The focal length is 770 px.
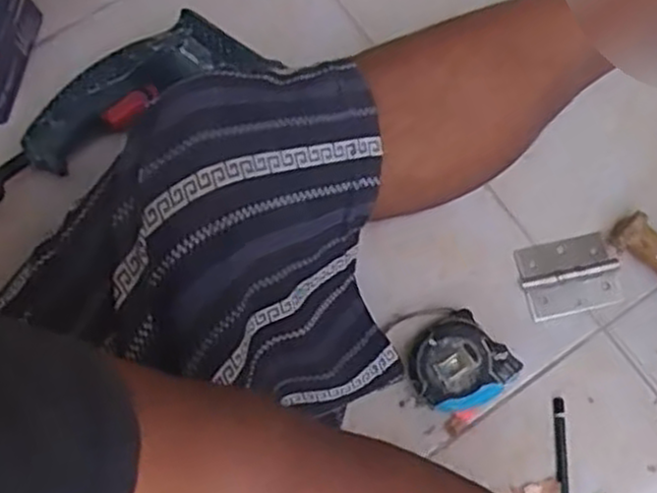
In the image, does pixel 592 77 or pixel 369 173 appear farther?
pixel 592 77

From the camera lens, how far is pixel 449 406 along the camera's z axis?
563 millimetres

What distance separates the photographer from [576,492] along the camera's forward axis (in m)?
0.559

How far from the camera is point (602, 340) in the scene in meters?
0.590

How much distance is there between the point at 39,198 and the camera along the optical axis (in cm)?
68.5

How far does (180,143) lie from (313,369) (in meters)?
0.180

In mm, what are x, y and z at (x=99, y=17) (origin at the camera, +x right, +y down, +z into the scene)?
(-213, -214, 733)

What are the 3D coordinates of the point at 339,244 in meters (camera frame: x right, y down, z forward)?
(0.008, -0.001, 0.530)

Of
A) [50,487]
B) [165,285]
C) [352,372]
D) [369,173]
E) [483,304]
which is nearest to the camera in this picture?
[50,487]

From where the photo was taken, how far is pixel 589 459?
22.29 inches

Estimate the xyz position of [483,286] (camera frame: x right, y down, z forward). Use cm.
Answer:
(12.5, 3.3, 61.3)

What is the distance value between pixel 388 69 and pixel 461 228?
15.7 cm

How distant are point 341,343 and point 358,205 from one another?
103 mm

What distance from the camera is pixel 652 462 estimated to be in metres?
0.560

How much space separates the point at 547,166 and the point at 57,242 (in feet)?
1.271

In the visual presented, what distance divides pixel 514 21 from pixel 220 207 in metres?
0.274

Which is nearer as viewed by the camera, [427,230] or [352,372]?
[352,372]

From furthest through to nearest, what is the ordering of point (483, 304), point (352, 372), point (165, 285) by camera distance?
point (483, 304), point (352, 372), point (165, 285)

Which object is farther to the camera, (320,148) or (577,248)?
(577,248)

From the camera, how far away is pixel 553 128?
0.632 meters

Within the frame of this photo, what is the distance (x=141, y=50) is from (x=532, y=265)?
0.365m

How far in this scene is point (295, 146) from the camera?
0.481 metres

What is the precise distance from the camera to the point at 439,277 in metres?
0.622
